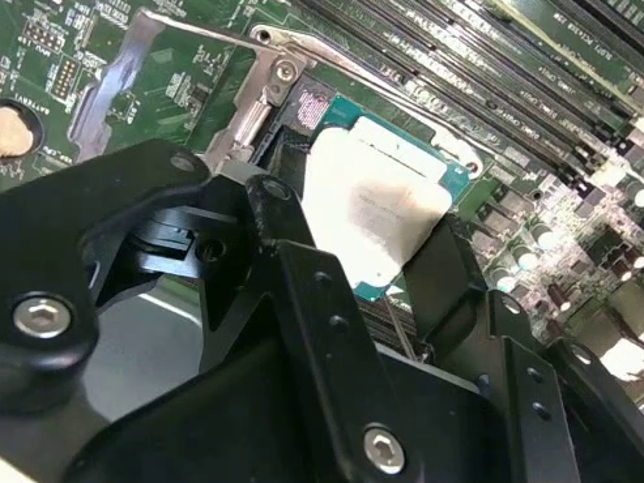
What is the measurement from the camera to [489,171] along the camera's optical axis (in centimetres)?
20.7

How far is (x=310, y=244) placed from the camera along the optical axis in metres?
0.103

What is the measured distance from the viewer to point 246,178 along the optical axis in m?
0.125

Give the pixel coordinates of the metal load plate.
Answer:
[139, 77]

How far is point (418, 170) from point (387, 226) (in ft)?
0.062

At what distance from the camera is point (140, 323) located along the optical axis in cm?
21.7

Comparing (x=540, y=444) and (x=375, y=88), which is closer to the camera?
(x=540, y=444)

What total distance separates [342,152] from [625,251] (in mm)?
145

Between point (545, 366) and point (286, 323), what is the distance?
54 millimetres

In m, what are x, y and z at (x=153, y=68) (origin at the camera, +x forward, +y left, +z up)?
(0.186, 0.061, 0.063)

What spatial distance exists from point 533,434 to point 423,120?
13.7cm

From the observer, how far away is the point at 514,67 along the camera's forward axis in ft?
0.603

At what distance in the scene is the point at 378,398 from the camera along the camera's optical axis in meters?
0.072

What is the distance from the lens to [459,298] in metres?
0.131

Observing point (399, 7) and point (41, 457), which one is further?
point (399, 7)

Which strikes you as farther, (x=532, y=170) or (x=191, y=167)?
(x=532, y=170)

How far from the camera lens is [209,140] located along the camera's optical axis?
0.200m

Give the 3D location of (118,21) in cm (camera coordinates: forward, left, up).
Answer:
(17.8, 7.1, 7.7)
